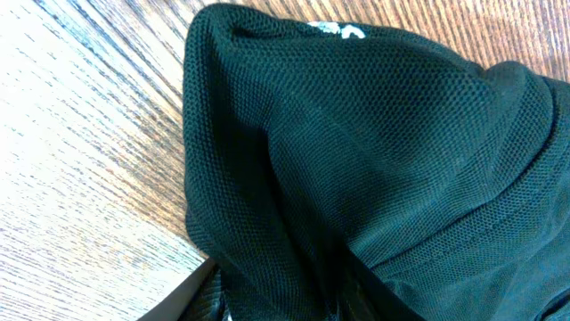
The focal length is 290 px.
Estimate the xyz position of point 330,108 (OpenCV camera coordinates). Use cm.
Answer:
(1.0, -1.2, 6.7)

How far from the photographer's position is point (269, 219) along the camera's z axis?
0.262 feet

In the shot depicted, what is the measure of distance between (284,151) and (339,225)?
3.1 cm

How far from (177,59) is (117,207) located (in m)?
0.04

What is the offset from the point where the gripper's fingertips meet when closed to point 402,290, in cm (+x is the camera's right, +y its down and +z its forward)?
(4.7, 1.7, 1.8)

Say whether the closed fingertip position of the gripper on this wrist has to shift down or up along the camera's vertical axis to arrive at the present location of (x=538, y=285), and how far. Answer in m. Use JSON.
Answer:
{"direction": "down", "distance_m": 0.033}

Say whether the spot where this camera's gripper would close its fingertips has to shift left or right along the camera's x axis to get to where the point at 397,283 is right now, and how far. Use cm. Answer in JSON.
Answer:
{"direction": "right", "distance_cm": 4.3}

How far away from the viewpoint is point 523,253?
0.12 metres

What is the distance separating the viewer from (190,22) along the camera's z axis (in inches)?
2.56

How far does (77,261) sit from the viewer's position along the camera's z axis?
3.24 inches

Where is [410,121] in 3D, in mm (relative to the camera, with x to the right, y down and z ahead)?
(28, -9, 66)

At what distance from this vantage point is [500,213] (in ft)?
0.33

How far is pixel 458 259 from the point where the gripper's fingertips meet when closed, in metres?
0.07

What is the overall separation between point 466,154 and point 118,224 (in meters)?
0.10

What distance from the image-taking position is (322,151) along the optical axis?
0.08m

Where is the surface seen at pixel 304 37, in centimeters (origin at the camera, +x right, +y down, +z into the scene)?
(0.4, -2.9, 6.8)

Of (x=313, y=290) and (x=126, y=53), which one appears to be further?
(x=313, y=290)

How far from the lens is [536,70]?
0.10m

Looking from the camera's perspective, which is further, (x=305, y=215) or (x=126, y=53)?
(x=305, y=215)

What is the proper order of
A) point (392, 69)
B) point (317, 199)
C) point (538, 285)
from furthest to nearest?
1. point (538, 285)
2. point (317, 199)
3. point (392, 69)

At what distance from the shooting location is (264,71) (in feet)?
0.21

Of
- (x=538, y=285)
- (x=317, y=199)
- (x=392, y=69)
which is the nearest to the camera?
(x=392, y=69)

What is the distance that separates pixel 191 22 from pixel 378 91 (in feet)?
0.14

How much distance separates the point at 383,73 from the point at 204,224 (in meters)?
0.06

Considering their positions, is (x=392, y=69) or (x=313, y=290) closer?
(x=392, y=69)

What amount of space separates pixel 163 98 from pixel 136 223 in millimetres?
37

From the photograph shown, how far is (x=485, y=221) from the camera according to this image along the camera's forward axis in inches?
3.93
